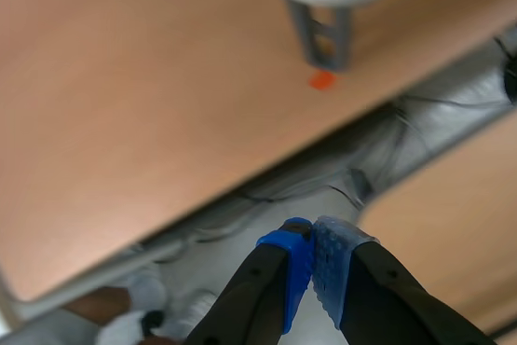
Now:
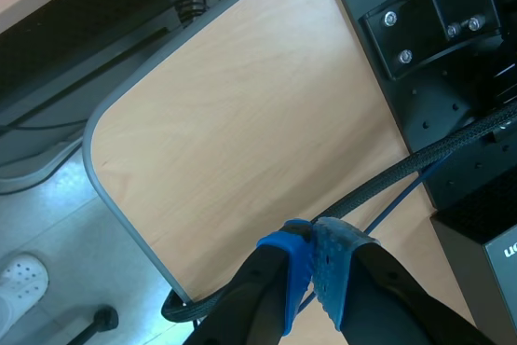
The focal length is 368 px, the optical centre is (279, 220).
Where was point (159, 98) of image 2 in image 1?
[414, 196]
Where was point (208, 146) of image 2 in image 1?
[446, 234]
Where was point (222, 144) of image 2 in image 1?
[457, 233]
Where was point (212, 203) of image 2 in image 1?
[442, 278]
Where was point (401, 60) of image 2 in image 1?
out of view
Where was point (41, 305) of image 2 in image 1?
hidden
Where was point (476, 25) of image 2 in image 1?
out of view
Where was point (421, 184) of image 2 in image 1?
out of view
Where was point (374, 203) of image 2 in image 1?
out of view
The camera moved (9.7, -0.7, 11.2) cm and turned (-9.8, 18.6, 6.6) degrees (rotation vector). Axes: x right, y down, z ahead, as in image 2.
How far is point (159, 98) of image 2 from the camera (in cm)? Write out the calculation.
Match in image 1: (414, 196)
Lens distortion: small
Corrected for the turn = (414, 196) rotated by (9.8, -18.6, -6.6) degrees = (284, 126)
Shift in x = 284 - 159 = 125 px
Pixels from centre = 284 - 279 = 5 px
Depth = (focal length * move right - pixels from centre * move ahead) / shift = (368 * 9.7 - 5 * 11.2) / 125 = (3569.6 - 56) / 125 = 3513.6 / 125 = 28.1 cm
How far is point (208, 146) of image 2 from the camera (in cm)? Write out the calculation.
Match in image 1: (446, 234)
Lens distortion: small
Corrected for the turn = (446, 234) rotated by (9.8, -18.6, -6.6) degrees = (314, 161)
Shift in x = 314 - 208 = 106 px
Pixels from centre = 314 - 279 = 35 px
Depth = (focal length * move right - pixels from centre * move ahead) / shift = (368 * 9.7 - 35 * 11.2) / 106 = (3569.6 - 392) / 106 = 3177.6 / 106 = 30.0 cm
